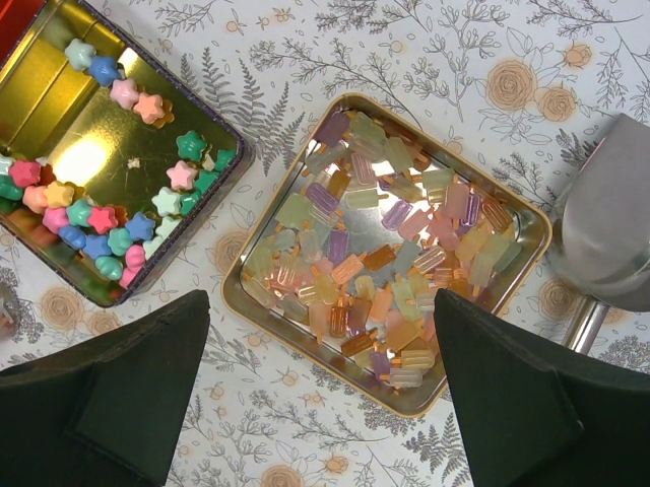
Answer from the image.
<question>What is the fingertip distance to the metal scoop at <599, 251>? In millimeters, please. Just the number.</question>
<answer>284</answer>
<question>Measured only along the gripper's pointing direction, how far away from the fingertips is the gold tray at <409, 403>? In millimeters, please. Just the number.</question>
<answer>29</answer>
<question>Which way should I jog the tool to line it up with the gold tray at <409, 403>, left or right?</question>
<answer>right</answer>
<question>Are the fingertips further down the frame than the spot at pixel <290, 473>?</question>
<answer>no</answer>
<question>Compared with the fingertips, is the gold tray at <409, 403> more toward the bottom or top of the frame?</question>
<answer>bottom</answer>
